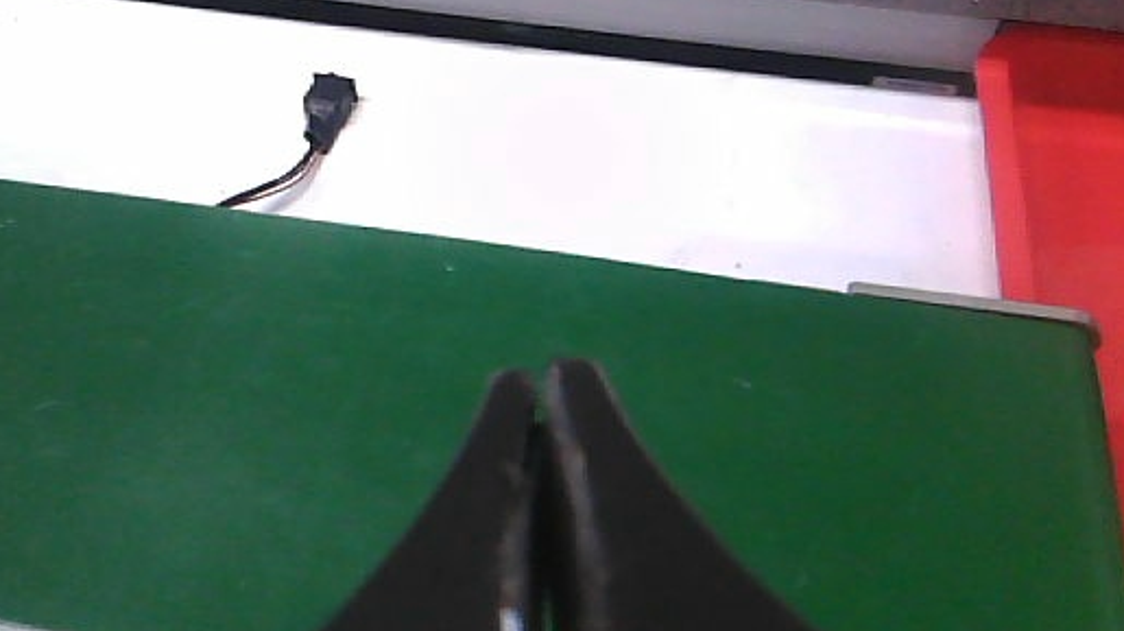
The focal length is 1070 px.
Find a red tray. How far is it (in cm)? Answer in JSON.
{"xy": [1111, 127], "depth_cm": 49.5}
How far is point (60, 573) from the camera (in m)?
0.302
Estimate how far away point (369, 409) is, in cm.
33.3
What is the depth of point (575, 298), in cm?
35.7
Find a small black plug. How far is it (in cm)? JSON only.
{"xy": [330, 101], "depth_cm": 50.6}
